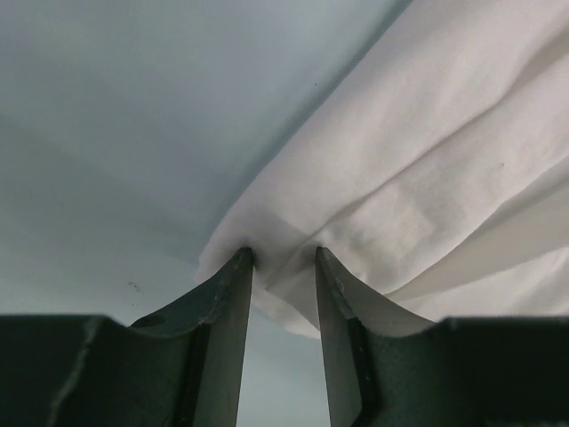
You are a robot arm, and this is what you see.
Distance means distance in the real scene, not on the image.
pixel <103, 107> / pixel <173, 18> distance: 1.5 in
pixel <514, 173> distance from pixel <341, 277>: 2.9 in
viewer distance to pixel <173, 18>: 4.0 in
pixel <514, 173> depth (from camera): 4.8 in
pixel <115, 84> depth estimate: 4.3 in
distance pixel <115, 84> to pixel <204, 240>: 2.7 in
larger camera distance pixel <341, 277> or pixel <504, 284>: pixel <504, 284>
